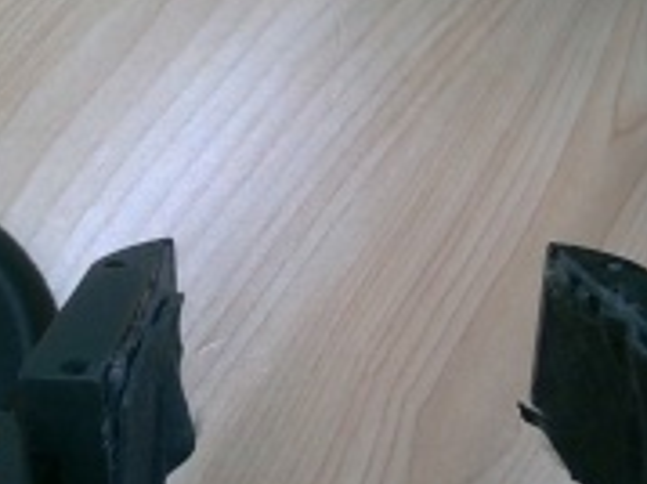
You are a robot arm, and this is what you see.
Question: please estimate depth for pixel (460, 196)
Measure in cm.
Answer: About 20.7 centimetres.

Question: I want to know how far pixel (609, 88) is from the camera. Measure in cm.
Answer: Roughly 23.7 centimetres.

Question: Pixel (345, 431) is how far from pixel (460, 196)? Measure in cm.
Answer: It comes to 7.1 centimetres.

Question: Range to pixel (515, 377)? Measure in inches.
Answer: 7.4 inches, roughly.

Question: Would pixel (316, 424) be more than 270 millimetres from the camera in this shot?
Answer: No.

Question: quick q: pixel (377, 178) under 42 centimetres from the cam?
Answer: Yes.

